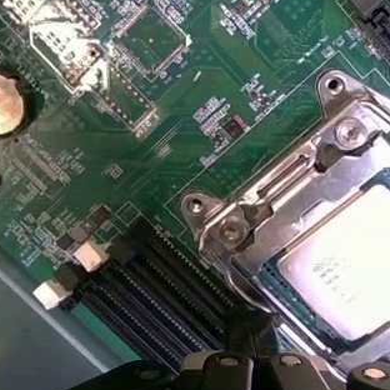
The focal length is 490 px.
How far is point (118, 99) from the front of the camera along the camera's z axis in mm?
151

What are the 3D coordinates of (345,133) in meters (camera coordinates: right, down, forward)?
(0.043, -0.018, 0.139)

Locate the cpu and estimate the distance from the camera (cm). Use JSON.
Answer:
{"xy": [382, 261], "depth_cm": 14.9}

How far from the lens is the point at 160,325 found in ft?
0.566

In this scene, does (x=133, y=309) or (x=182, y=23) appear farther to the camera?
(x=133, y=309)

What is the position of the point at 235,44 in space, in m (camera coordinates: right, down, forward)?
(0.012, -0.044, 0.141)

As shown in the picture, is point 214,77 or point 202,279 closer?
point 214,77

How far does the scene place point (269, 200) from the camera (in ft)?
0.488

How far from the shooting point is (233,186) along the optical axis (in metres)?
0.156

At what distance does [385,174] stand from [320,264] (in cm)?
3.4

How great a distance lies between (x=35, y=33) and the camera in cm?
14.8

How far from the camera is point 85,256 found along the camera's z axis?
0.150 metres

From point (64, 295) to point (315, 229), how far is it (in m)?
0.081

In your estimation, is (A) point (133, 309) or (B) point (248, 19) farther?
(A) point (133, 309)

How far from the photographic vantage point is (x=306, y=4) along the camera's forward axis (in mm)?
134

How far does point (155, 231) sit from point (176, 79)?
0.166 ft

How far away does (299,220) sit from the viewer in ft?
0.487
